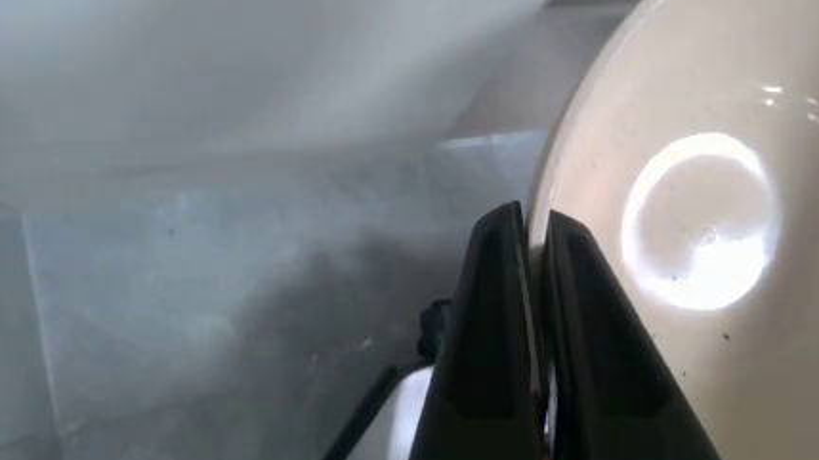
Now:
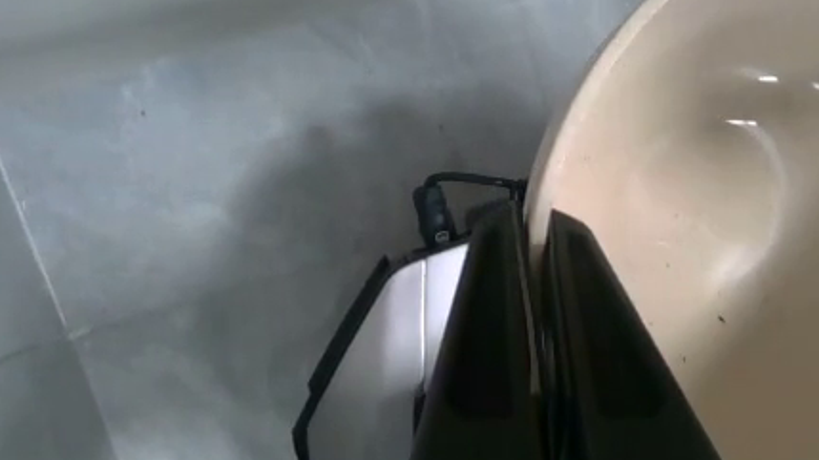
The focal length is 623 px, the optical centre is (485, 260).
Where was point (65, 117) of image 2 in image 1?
[102, 228]
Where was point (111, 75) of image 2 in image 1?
[154, 197]
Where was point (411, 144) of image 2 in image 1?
[400, 276]
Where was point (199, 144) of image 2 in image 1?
[216, 261]
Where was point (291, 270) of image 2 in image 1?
[281, 380]
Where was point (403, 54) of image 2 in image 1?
[400, 202]
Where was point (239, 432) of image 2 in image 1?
out of view
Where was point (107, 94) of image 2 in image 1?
[144, 212]
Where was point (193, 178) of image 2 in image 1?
[206, 291]
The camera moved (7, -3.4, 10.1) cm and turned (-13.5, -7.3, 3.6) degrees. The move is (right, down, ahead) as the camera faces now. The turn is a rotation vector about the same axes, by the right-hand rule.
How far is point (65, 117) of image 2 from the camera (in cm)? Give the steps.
Match in image 1: (102, 228)
Lens distortion: small
Without the rotation = (102, 228) rotated by (13.5, 7.3, -3.6) degrees = (187, 105)
Parallax in x = 187 - 65 = 122 px
Pixels from centre = 187 - 485 = -298 px
Depth = (focal length * move right - pixels from centre * move ahead) / parallax = (623 * 7 - (-298) * 10.1) / 122 = (4361 - (-3009.8)) / 122 = 7370.8 / 122 = 60.4 cm
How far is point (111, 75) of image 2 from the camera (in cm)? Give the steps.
Match in image 1: (154, 197)
Lens distortion: small
Without the rotation = (154, 197) rotated by (13.5, 7.3, -3.6) degrees = (229, 69)
Parallax in x = 229 - 111 = 118 px
Pixels from centre = 229 - 485 = -256 px
Depth = (focal length * move right - pixels from centre * move ahead) / parallax = (623 * 7 - (-256) * 10.1) / 118 = (4361 - (-2585.6)) / 118 = 6946.6 / 118 = 58.9 cm
